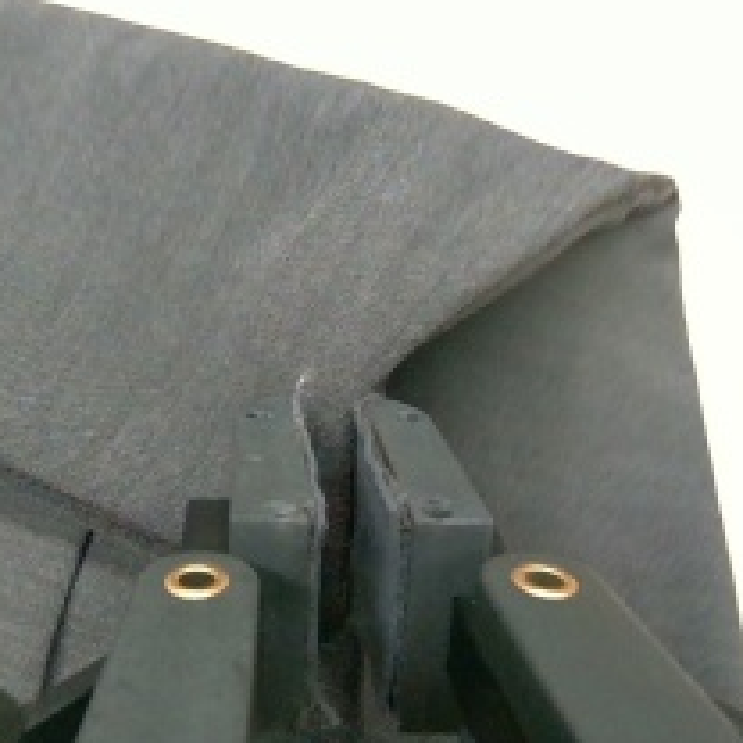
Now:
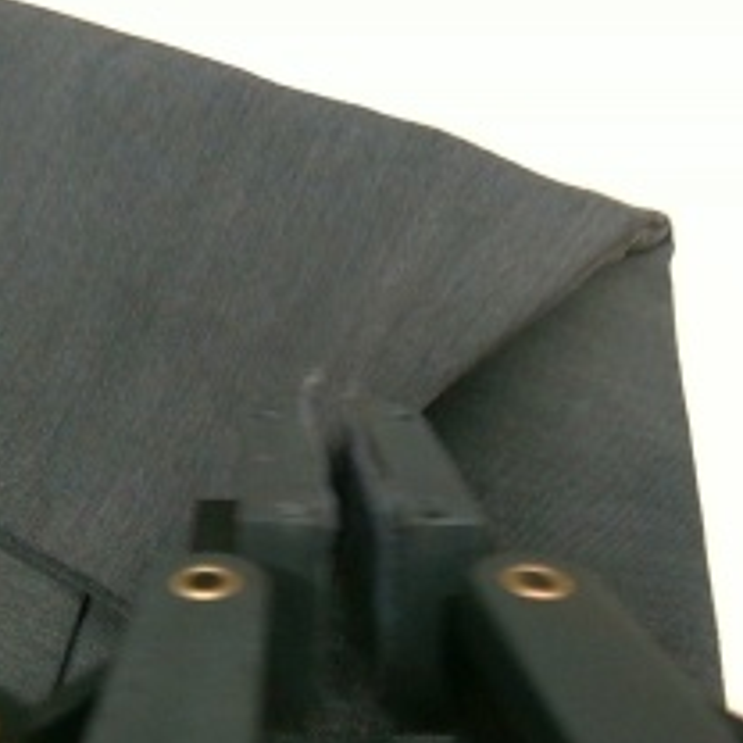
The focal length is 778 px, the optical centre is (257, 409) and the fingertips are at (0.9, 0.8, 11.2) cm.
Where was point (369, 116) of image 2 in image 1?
[368, 89]
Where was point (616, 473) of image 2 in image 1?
[621, 424]
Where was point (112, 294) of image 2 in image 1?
[124, 253]
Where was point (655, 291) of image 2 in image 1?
[660, 250]
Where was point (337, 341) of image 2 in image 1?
[333, 298]
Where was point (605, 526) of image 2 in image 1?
[609, 481]
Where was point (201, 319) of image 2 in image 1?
[216, 274]
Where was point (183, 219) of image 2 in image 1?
[196, 183]
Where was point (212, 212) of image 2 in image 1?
[223, 176]
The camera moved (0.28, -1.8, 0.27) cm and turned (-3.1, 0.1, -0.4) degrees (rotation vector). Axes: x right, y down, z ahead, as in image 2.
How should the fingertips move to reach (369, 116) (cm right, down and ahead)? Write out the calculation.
Match in image 1: (368, 89)
Lens distortion: small
Corrected for the turn = (368, 89) rotated by (3.1, -0.1, 0.4) degrees = (372, 40)
Parallax in y = 40 - 116 = -76 px
Pixels from centre = 40 - 409 = -369 px
Depth = (focal length * move down - pixels from centre * move ahead) / parallax = (778 * (-1.8) - (-369) * 0.27) / (-76) = (-1400.4 - (-99.63)) / (-76) = -1300.77 / (-76) = 17.1 cm
Right of the camera = (x - centre x) * depth / focal length = (369 - 257) * 17.1 / 778 = 2.5 cm
Down from the camera = (y - centre y) * depth / focal length = (116 - 409) * 17.1 / 778 = -6.4 cm
From the fingertips = (right, down, depth) - fingertips = (2.5, -6.4, 17.1) - (0.9, 0.8, 11.2) = (1.6, -7.2, 5.9) cm
Between the fingers? no
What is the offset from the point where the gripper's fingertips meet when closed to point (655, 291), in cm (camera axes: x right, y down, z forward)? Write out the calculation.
Match in image 1: (660, 250)
Lens distortion: small
Corrected for the turn = (660, 250) rotated by (3.1, -0.1, 0.4) degrees = (665, 209)
Parallax in y = 209 - 291 = -82 px
Pixels from centre = 209 - 409 = -200 px
Depth = (focal length * move down - pixels from centre * move ahead) / parallax = (778 * (-1.8) - (-200) * 0.27) / (-82) = (-1400.4 - (-54)) / (-82) = -1346.4 / (-82) = 16.4 cm
Right of the camera = (x - centre x) * depth / focal length = (655 - 257) * 16.4 / 778 = 8.4 cm
Down from the camera = (y - centre y) * depth / focal length = (291 - 409) * 16.4 / 778 = -2.5 cm
From the fingertips = (right, down, depth) - fingertips = (8.4, -2.5, 16.4) - (0.9, 0.8, 11.2) = (7.5, -3.3, 5.2) cm
Between the fingers? no
